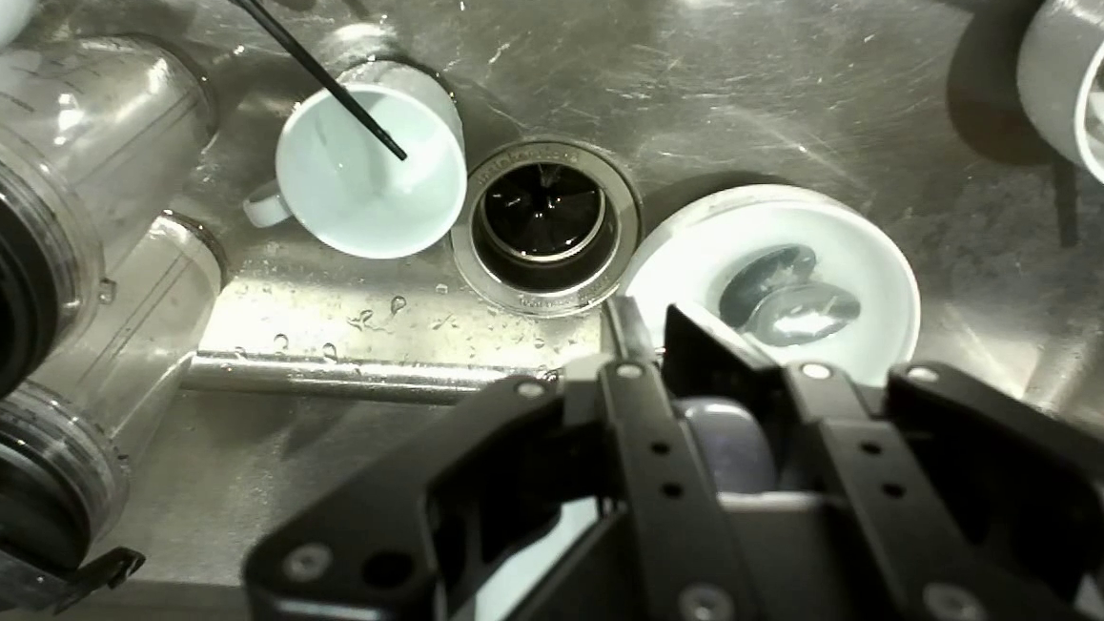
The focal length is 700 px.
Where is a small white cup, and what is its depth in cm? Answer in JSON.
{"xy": [378, 202], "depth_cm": 33.9}
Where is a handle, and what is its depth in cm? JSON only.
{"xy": [268, 212], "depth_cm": 34.2}
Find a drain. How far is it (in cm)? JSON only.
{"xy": [543, 236], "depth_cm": 45.4}
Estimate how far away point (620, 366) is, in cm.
13.2
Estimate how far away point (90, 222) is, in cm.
23.2
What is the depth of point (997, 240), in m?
0.419
